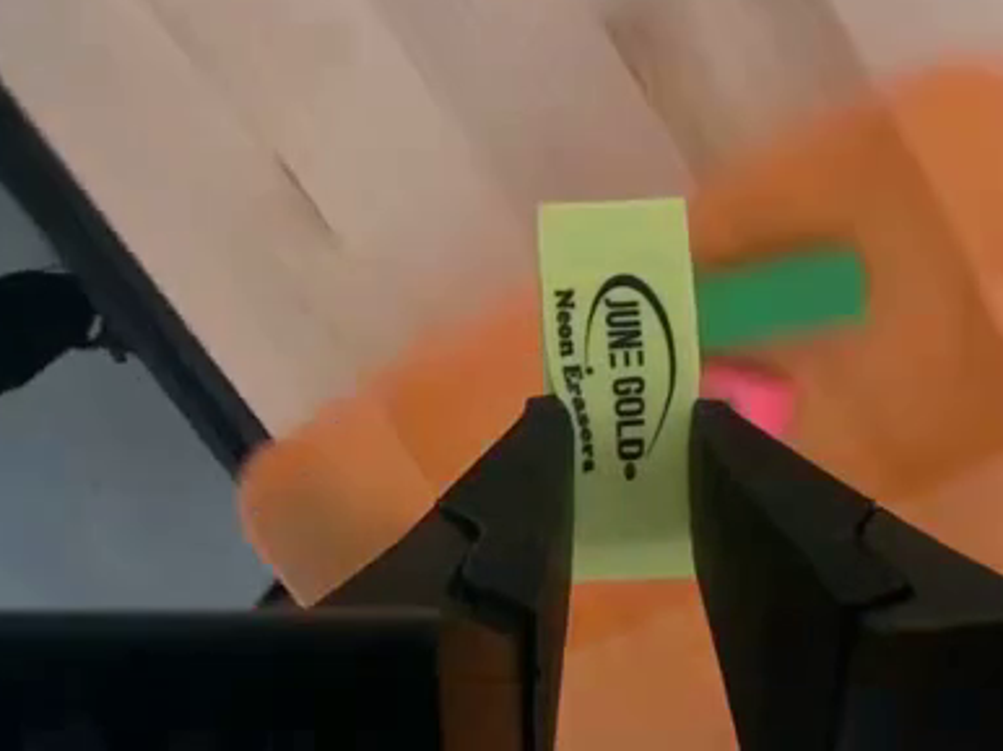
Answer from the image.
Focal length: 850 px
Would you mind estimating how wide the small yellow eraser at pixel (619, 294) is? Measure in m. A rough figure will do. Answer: Approximately 0.02 meters
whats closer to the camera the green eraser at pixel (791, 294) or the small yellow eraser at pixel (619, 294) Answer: The small yellow eraser
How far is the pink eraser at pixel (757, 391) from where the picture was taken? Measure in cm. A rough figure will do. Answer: Approximately 22 centimeters
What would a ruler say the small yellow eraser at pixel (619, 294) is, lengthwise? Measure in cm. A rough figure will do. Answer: Approximately 5 centimeters
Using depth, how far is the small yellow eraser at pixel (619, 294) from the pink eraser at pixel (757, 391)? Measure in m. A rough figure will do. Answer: Approximately 0.13 meters
